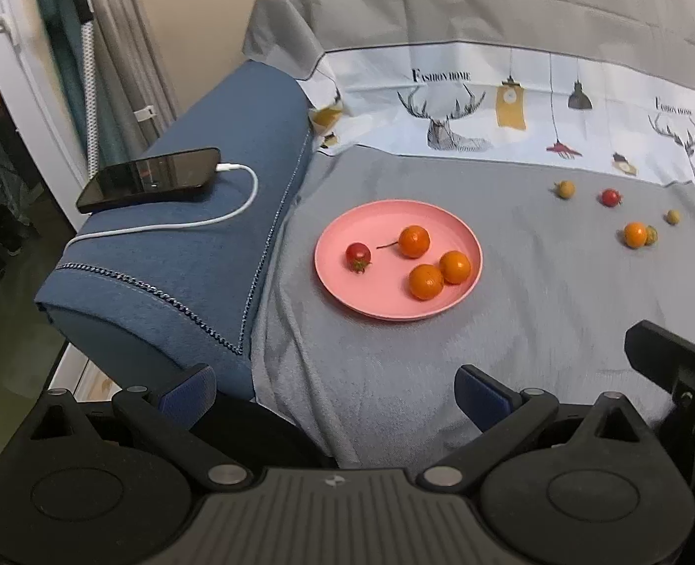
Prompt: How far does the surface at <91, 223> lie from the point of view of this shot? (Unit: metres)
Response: 0.302 metres

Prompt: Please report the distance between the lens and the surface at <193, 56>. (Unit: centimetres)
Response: 85.1 centimetres

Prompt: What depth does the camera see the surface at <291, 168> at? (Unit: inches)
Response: 21.8 inches

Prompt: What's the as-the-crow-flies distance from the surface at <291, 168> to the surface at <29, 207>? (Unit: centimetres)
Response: 168.8 centimetres

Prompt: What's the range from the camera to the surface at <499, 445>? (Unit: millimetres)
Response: 69 millimetres

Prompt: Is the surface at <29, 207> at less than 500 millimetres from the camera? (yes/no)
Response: no

